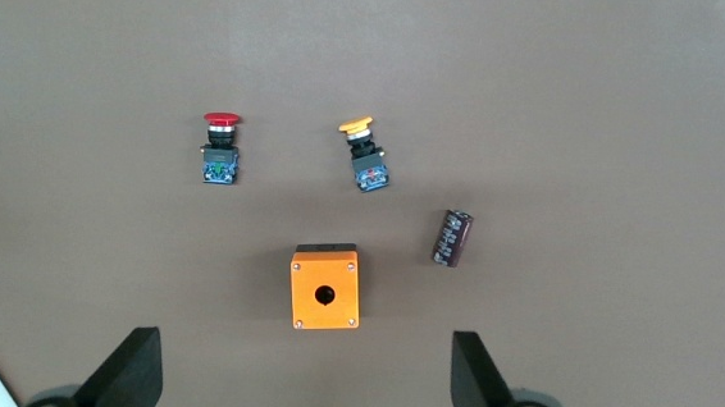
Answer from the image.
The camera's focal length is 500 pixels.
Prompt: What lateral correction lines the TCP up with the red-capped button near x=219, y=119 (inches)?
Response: left by 4.8

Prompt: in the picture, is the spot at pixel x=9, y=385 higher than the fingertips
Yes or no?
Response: no

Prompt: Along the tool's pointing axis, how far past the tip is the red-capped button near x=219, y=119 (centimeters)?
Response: 39.4

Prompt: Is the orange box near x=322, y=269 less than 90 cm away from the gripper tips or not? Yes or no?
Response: yes

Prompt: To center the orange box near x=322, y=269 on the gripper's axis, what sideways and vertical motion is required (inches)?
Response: left by 0.4; down by 3.8

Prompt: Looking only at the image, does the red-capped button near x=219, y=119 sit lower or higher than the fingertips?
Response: higher

